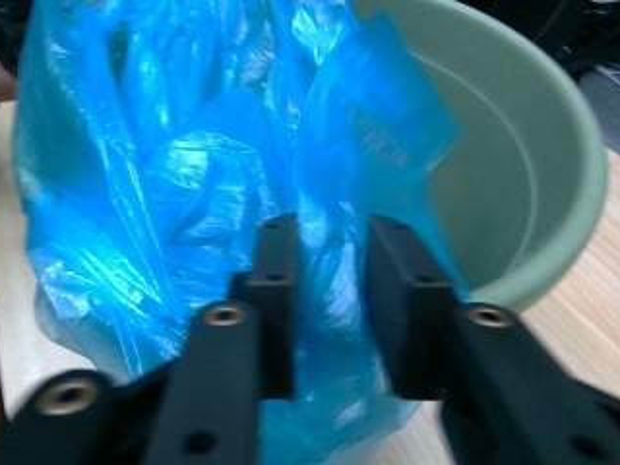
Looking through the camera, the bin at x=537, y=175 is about 17.9 cm away.
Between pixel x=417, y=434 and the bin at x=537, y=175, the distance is 18.4 cm.
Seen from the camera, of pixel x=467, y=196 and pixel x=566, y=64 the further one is pixel x=566, y=64.
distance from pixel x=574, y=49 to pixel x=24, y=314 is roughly 190.5 cm
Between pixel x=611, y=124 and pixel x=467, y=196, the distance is 165.5 cm.
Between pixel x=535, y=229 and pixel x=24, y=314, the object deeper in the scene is pixel x=24, y=314.
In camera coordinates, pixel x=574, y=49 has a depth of 159.4 cm.
